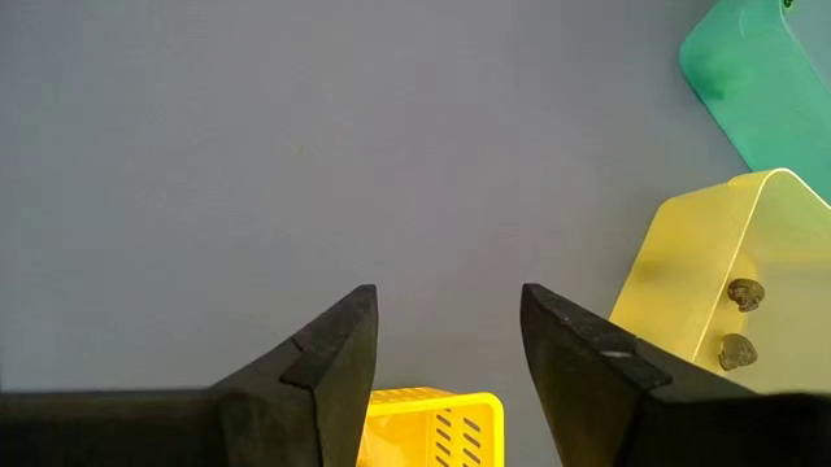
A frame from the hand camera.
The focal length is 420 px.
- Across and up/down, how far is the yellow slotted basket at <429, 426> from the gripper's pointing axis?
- left by 0.3 cm / down by 11.9 cm
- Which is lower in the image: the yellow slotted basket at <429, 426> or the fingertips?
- the yellow slotted basket at <429, 426>
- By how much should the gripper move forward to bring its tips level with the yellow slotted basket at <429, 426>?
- 7.7 cm
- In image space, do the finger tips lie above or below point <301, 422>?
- above
